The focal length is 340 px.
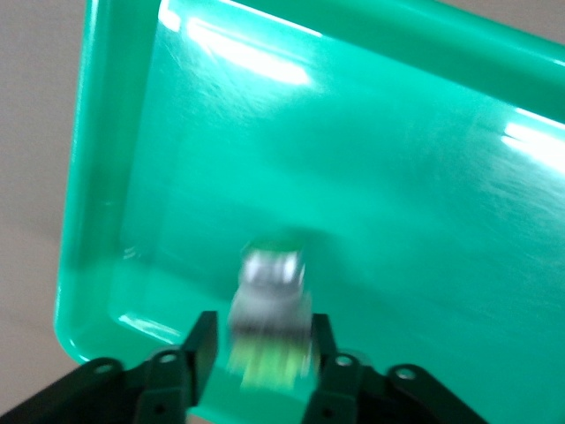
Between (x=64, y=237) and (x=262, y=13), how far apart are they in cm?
15.6

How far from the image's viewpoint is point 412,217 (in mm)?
176

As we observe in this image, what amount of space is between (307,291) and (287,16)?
0.470 feet

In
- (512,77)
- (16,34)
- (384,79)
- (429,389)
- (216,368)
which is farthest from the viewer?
(216,368)

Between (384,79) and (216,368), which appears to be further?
(216,368)

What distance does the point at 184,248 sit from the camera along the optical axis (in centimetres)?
20.6

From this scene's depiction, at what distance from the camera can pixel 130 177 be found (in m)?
0.195

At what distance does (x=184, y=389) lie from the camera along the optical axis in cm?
9.4

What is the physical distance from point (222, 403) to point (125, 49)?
0.211 meters

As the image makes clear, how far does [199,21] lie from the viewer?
0.162 meters

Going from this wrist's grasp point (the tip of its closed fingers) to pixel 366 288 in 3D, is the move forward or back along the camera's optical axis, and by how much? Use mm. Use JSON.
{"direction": "forward", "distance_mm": 29}

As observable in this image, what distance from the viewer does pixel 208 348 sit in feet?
0.471

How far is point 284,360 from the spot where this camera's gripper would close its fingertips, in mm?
29

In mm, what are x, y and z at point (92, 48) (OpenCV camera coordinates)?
(-85, -74, 150)

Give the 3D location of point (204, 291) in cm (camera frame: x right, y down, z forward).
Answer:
(-5.1, 4.7, 21.3)

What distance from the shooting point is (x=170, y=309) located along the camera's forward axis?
22.3 cm

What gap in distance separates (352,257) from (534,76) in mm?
113

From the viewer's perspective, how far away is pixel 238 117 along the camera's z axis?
17.4 centimetres

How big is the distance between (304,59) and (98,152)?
11.3 centimetres

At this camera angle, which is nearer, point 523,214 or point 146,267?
point 523,214

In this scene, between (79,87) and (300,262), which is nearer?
(79,87)

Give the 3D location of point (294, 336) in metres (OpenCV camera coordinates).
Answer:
(0.004, 0.050, 0.143)

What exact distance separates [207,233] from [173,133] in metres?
0.059

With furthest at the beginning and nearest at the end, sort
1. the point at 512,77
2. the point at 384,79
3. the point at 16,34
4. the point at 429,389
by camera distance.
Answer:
the point at 16,34 > the point at 384,79 > the point at 512,77 > the point at 429,389

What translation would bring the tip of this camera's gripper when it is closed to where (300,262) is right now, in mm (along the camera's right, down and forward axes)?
(19, -36, 28)

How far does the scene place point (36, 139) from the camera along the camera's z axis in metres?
0.198

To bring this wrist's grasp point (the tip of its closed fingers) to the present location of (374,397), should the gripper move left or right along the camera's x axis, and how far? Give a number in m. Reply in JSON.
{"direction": "right", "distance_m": 0.038}
